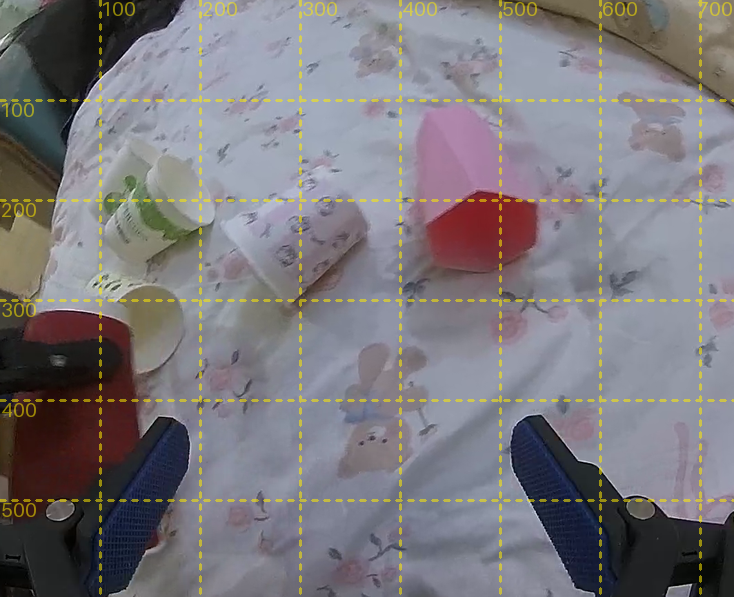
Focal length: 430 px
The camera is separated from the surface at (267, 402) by 26 cm.
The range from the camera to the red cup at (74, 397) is 16 cm.
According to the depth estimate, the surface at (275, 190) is 33 cm from the camera.
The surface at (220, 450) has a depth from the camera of 25 cm.
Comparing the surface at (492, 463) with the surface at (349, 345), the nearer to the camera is the surface at (492, 463).
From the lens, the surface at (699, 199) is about 20 cm away.
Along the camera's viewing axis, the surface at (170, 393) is 29 cm out.
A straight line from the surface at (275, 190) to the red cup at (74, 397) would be 23 cm long.
